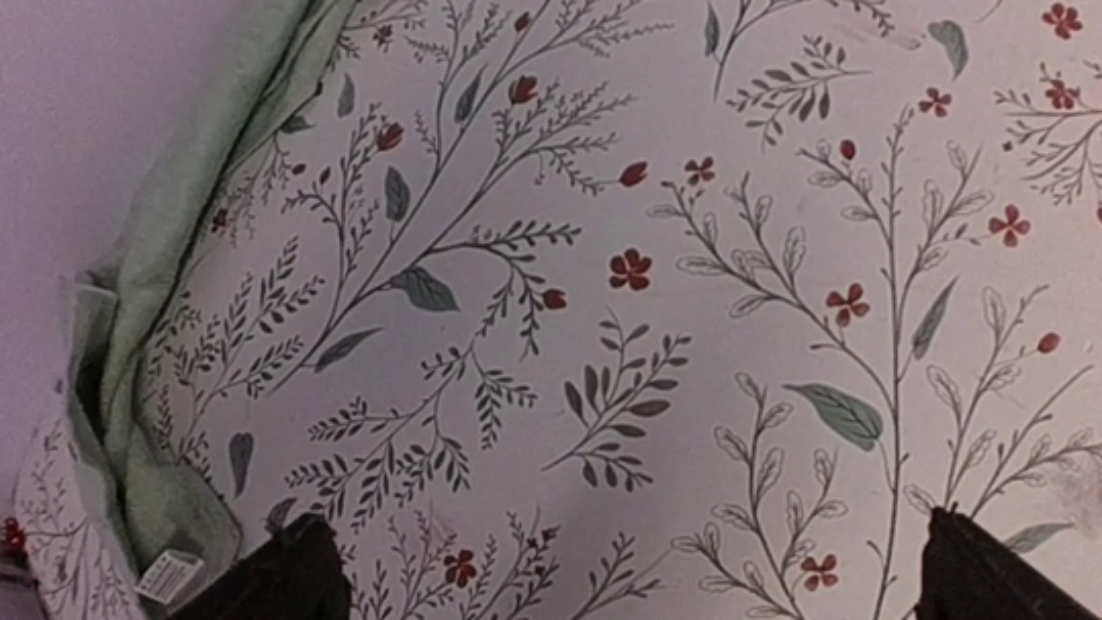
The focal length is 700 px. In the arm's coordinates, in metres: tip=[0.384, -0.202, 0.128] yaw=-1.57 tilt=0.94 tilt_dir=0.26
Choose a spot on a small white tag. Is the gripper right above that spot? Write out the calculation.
Small white tag: pixel (170, 576)
Where the gripper would land: (761, 539)
Error right in the image ≈ -0.255 m
Error up in the image ≈ -0.040 m
Image right, in the arm's axes = (cos(yaw), sin(yaw)) = (cos(-1.57), sin(-1.57)) = (0.001, -1.000)
Image up, in the arm's axes = (-sin(yaw), cos(yaw)) = (1.000, 0.001)
Move = error right * image right + error up * image up = -0.255 * (0.001, -1.000) + (-0.040) * (1.000, 0.001) = (-0.040, 0.255) m
Goal = tip + move = (0.384, -0.202) + (-0.040, 0.255) = (0.344, 0.053) m
Length of the move = sqrt((-0.040)^2 + 0.255^2) = 0.258 m
Lined up (within 0.02 m)? 0.258 >= 0.02, so no
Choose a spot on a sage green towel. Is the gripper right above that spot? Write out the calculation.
Sage green towel: pixel (160, 504)
Where the gripper would land: (761, 539)
Error right in the image ≈ -0.280 m
Error up in the image ≈ -0.008 m (measured in the arm's xy plane; from this camera angle, the point appears above the landing spot)
Image right, in the arm's axes = (cos(yaw), sin(yaw)) = (cos(-1.57), sin(-1.57)) = (0.001, -1.000)
Image up, in the arm's axes = (-sin(yaw), cos(yaw)) = (1.000, 0.001)
Move = error right * image right + error up * image up = -0.280 * (0.001, -1.000) + (-0.008) * (1.000, 0.001) = (-0.008, 0.280) m
Goal = tip + move = (0.384, -0.202) + (-0.008, 0.280) = (0.376, 0.078) m
Length of the move = sqrt((-0.008)^2 + 0.280^2) = 0.280 m
Lined up (within 0.02 m)? 0.280 >= 0.02, so no
